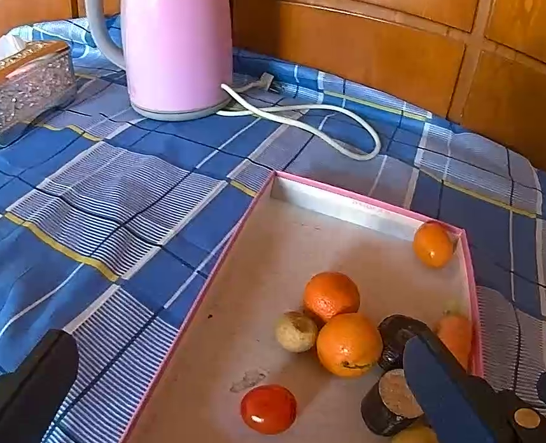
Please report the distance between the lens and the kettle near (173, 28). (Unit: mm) about 412 mm
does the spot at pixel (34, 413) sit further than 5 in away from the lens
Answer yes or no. no
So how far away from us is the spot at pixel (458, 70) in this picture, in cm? about 50.1 cm
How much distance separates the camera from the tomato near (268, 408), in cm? about 19.3 cm
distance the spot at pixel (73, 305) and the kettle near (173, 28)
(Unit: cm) about 33.3 cm
